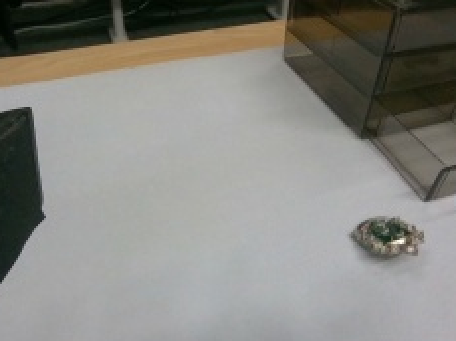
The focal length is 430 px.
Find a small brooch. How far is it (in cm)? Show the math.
Pixel: (385, 234)
Opposite edges: (352, 231), (420, 241)
Size in pixels = sqrt((420 - 352)**2 + (241 - 231)**2) = 69 px
Real size ~ 3.7 cm
Distance from the camera = focal length * real size / size in pixels = 430 * 3.7 / 69 = 23.1 cm
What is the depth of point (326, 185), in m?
0.290
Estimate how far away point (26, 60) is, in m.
0.454
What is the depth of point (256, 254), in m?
0.245
